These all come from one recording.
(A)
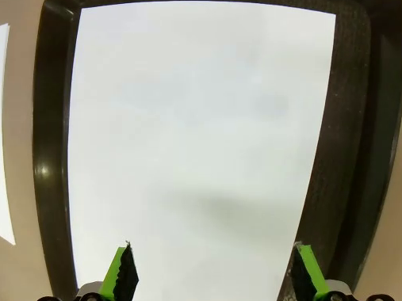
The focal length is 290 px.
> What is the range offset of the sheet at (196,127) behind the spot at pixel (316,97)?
31 millimetres
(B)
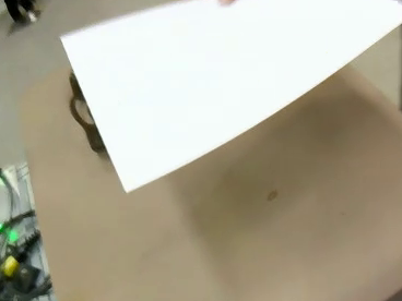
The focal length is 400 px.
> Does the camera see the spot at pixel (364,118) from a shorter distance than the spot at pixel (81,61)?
no
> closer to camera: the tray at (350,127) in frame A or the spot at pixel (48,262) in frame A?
the tray at (350,127) in frame A
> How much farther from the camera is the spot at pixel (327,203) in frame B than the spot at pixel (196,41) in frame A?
305 millimetres
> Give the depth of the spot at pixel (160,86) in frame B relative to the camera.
332 millimetres
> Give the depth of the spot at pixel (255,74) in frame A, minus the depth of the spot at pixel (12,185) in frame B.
-718 millimetres
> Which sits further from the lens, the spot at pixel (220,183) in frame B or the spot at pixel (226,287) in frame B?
the spot at pixel (220,183) in frame B
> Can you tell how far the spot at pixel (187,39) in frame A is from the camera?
197 millimetres
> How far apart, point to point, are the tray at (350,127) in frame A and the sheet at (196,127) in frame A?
106 millimetres
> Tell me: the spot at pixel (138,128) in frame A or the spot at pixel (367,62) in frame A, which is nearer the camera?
the spot at pixel (367,62) in frame A
